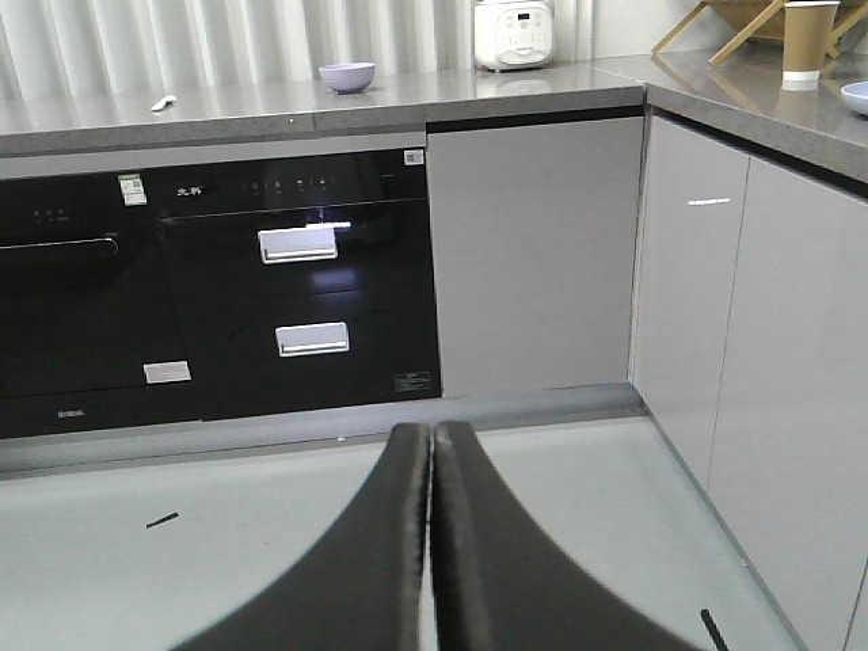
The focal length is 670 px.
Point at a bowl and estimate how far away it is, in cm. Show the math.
Location: (349, 76)
Endpoints: (322, 78), (373, 78)
Apparent size = 373 - 322 = 51 px
True size ≈ 11.7 cm
Depth = focal length · true size / apparent size = 670 · 11.7 / 51 = 153.7 cm
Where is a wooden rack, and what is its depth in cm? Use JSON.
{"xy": [750, 27], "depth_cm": 146.6}
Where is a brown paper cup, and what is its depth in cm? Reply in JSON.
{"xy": [810, 45], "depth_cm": 121.7}
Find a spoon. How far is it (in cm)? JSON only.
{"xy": [164, 102], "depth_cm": 156.5}
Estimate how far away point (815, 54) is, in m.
1.222
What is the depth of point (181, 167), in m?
1.387
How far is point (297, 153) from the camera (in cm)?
139.1
